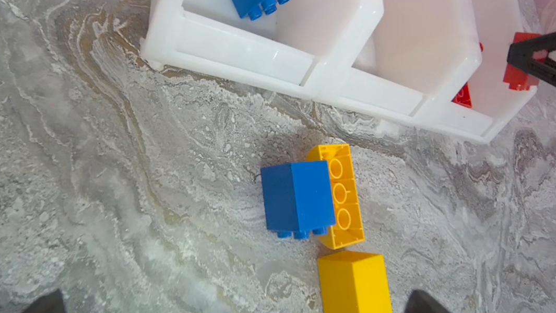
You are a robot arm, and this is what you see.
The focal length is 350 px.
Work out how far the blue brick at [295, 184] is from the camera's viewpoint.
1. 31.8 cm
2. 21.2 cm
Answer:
2
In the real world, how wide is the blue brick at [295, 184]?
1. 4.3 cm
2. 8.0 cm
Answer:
1
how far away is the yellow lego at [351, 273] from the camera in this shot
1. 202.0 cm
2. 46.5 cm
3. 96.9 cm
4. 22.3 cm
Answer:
4
